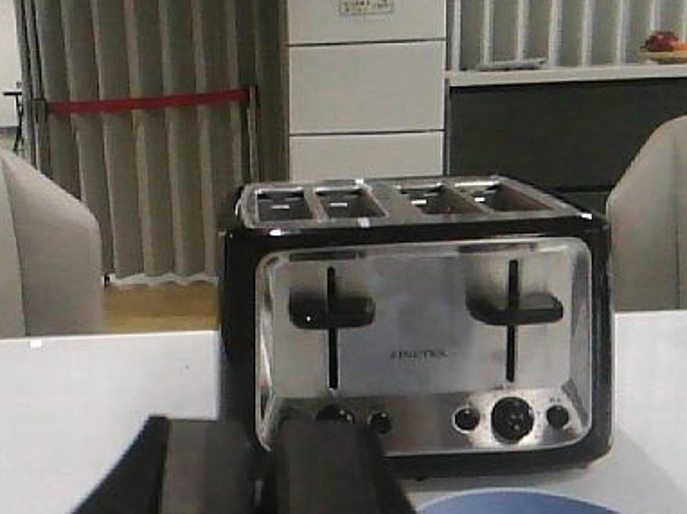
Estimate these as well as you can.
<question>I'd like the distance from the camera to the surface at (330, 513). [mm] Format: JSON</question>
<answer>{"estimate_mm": 93}</answer>
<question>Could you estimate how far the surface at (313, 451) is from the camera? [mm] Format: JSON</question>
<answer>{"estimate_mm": 106}</answer>
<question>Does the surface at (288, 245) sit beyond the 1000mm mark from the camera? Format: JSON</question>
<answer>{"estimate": false}</answer>
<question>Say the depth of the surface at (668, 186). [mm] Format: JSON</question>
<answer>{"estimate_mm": 1728}</answer>
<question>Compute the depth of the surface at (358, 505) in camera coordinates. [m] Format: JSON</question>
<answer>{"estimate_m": 0.095}</answer>
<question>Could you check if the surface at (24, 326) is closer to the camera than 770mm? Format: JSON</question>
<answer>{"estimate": false}</answer>
